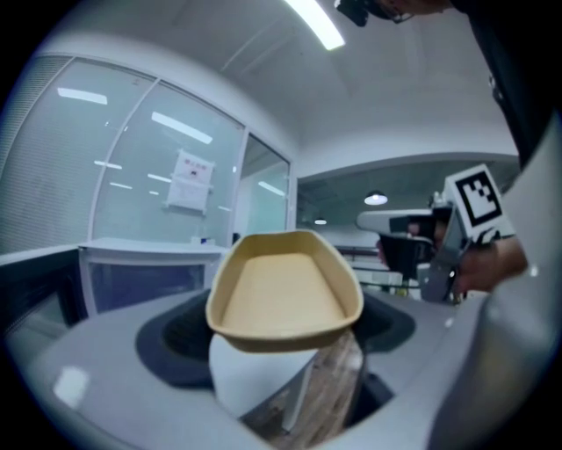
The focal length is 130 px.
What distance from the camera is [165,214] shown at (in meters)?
0.786

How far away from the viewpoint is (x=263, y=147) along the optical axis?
64.89 inches

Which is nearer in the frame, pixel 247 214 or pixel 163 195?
pixel 163 195

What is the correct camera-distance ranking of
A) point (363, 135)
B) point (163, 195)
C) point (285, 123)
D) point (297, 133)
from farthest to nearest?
point (297, 133) > point (285, 123) > point (363, 135) > point (163, 195)

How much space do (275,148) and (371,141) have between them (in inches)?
52.80

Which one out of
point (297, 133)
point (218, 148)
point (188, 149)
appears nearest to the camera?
point (188, 149)

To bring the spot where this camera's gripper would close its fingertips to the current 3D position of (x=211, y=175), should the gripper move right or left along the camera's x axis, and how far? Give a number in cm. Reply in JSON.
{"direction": "left", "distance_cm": 64.5}

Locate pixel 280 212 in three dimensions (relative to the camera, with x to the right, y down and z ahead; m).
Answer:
(-0.032, -0.207, 1.970)

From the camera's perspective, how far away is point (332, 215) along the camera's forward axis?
5410 mm

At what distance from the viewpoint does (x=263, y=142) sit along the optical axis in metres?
1.568

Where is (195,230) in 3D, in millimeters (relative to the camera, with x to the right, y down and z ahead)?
(-708, 38, 963)

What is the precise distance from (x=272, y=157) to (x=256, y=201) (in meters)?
0.713

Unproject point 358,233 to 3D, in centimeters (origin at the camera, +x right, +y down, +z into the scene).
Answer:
(300.1, 28.8, 481.8)

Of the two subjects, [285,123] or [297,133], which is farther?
[297,133]

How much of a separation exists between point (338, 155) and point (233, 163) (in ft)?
4.765

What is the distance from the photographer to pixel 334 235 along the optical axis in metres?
5.395

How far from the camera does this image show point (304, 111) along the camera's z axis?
2.130m

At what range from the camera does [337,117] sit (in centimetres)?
176.4

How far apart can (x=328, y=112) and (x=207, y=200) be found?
8.094 feet

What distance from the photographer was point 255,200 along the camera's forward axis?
1.664 meters

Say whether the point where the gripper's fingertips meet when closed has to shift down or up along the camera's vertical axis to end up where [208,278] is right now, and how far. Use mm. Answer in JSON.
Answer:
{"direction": "down", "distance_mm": 86}

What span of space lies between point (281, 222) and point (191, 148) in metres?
1.445

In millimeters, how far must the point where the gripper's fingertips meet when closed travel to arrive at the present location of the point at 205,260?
288

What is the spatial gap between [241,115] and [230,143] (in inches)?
18.74

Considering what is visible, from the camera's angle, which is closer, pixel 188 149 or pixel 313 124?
pixel 188 149

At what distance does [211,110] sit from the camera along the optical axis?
99.0 cm

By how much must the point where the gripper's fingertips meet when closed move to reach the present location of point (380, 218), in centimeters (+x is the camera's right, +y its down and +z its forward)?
(11.7, -6.3, 3.6)
